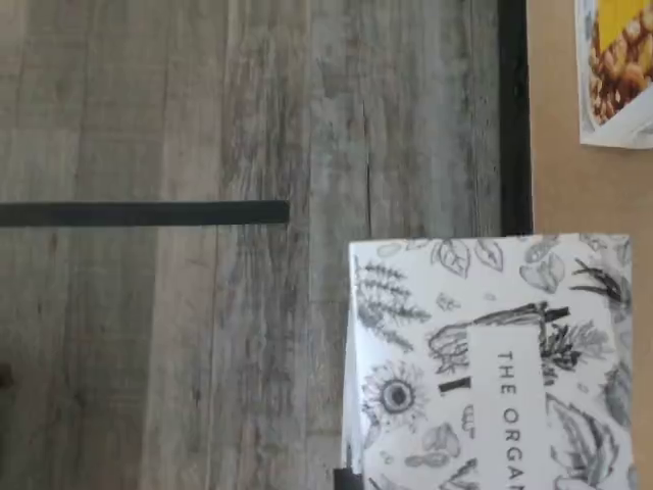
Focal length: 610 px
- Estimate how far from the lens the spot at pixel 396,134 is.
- Approximately 0.500 m.
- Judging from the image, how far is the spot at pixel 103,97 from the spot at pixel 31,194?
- Approximately 0.096 m.
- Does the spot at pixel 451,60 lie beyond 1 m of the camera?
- No.
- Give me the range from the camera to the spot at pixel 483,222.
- Approximately 0.489 m.
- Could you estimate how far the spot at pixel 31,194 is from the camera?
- Approximately 0.486 m.
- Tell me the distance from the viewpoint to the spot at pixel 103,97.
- Approximately 0.503 m.
